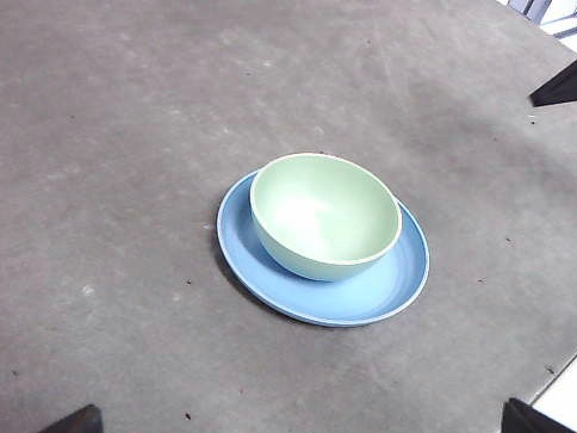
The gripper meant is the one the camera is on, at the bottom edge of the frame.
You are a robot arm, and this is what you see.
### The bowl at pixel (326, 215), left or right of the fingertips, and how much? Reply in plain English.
0.020 m right, more or less.

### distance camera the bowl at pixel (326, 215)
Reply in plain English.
About 0.530 m from the camera.

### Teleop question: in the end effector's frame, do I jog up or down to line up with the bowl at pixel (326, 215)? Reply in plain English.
Move down.

